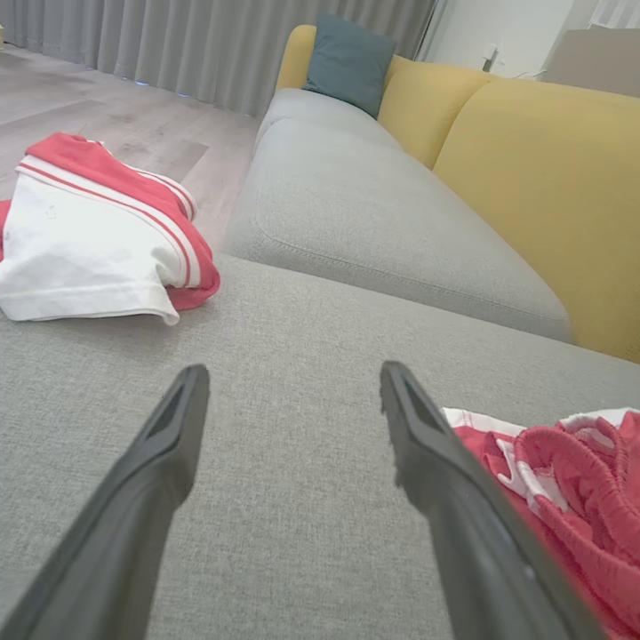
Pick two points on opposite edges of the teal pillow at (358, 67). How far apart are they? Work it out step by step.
Actual span ≈ 43.4 cm
Opposite edges: (311, 56), (385, 74)
Span in the image = sqrt((385 - 311)^2 + (74 - 56)^2) = 76 px
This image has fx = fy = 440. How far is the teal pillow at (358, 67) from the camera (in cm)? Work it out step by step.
Depth = focal length * actual span / span in the image = 440 * 43.4 / 76 = 251.3 cm
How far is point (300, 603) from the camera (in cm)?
17.6
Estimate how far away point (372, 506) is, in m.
0.220
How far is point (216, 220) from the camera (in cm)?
146.4
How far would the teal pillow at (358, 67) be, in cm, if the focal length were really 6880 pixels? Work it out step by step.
Depth = focal length * actual span / span in the image = 6880 * 43.4 / 76 = 3928.8 cm
